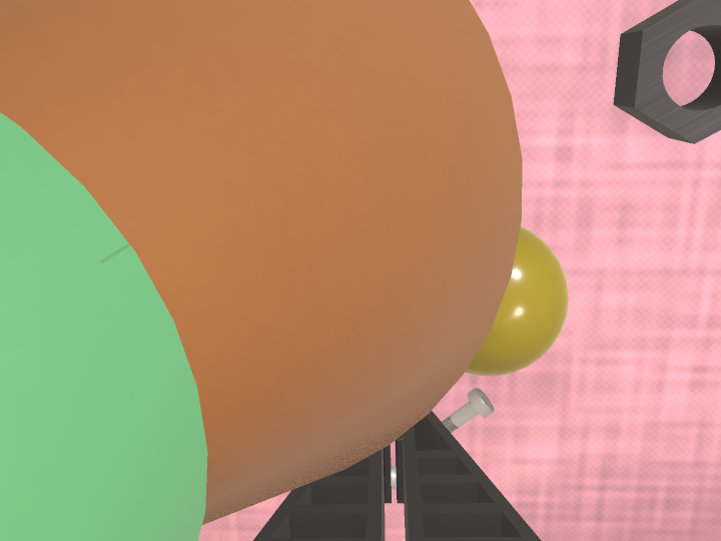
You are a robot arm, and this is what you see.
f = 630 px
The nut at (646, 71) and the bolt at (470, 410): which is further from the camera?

the bolt

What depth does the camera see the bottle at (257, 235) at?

approx. 3.1 cm

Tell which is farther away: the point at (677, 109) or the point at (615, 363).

the point at (615, 363)

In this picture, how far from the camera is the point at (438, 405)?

approx. 20.8 cm

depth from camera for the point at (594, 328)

approx. 19.6 cm

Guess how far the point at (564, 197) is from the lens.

approx. 18.5 cm

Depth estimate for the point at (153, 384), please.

approx. 1.9 cm

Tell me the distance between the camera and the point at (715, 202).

approx. 18.3 cm

